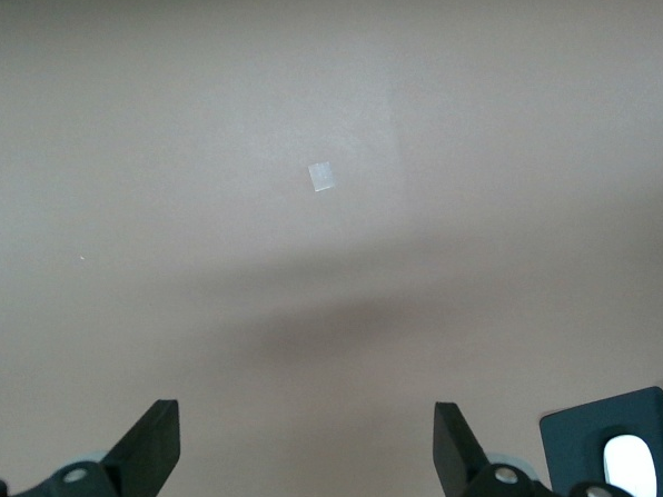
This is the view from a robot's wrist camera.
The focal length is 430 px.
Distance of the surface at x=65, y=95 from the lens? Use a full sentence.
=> The surface at x=65, y=95 has a depth from the camera of 47.8 centimetres.
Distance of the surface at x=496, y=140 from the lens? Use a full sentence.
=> The surface at x=496, y=140 has a depth from the camera of 49.5 centimetres.
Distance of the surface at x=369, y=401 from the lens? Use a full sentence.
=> The surface at x=369, y=401 has a depth from the camera of 53.3 centimetres.
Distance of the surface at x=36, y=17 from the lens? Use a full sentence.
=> The surface at x=36, y=17 has a depth from the camera of 46.7 centimetres.
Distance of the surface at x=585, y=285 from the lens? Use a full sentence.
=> The surface at x=585, y=285 has a depth from the camera of 52.0 centimetres.
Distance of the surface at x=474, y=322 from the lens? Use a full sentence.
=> The surface at x=474, y=322 has a depth from the camera of 52.3 centimetres.
